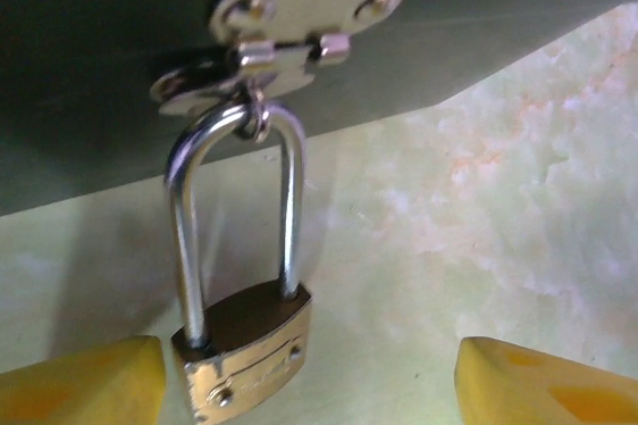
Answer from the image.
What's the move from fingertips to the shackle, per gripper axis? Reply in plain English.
The TCP reaches the shackle after a tool-frame translation of 10 mm to the left, 52 mm up and 13 mm back.
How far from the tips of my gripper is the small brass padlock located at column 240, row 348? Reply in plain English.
The gap between the jaw tips and the small brass padlock is about 17 mm.
